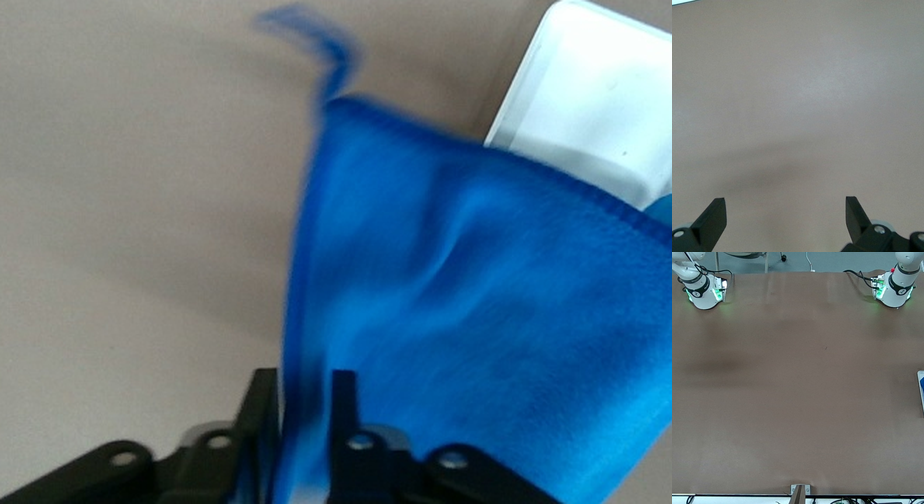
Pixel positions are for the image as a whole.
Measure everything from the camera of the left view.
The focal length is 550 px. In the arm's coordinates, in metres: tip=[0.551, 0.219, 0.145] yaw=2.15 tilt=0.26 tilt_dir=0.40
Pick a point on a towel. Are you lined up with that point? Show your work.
Towel: at (515, 340)
Going straight down, the gripper lands at: (302, 423)
Error right in the image ~ 0.077 m
Error up in the image ~ -0.004 m
Image right, in the arm's axes = (cos(yaw), sin(yaw)) = (cos(2.15), sin(2.15)) = (-0.547, 0.837)
Image up, in the arm's axes = (-sin(yaw), cos(yaw)) = (-0.837, -0.547)
Move = error right * image right + error up * image up = 0.077 * (-0.547, 0.837) + (-0.004) * (-0.837, -0.547) = (-0.039, 0.067) m
Goal = tip + move = (0.551, 0.219) + (-0.039, 0.067) = (0.512, 0.286) m
Length of the move = sqrt((-0.039)**2 + 0.067**2) = 0.078 m
Lined up (within 0.02 m)? 0.078 >= 0.02, so no
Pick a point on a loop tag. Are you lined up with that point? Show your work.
Loop tag: at (312, 35)
Going straight down, the gripper lands at: (302, 423)
Error right in the image ~ -0.006 m
Error up in the image ~ 0.108 m
Image right, in the arm's axes = (cos(yaw), sin(yaw)) = (cos(2.15), sin(2.15)) = (-0.547, 0.837)
Image up, in the arm's axes = (-sin(yaw), cos(yaw)) = (-0.837, -0.547)
Move = error right * image right + error up * image up = -0.006 * (-0.547, 0.837) + 0.108 * (-0.837, -0.547) = (-0.087, -0.064) m
Goal = tip + move = (0.551, 0.219) + (-0.087, -0.064) = (0.464, 0.155) m
Length of the move = sqrt((-0.087)**2 + (-0.064)**2) = 0.108 m
Lined up (within 0.02 m)? 0.108 >= 0.02, so no
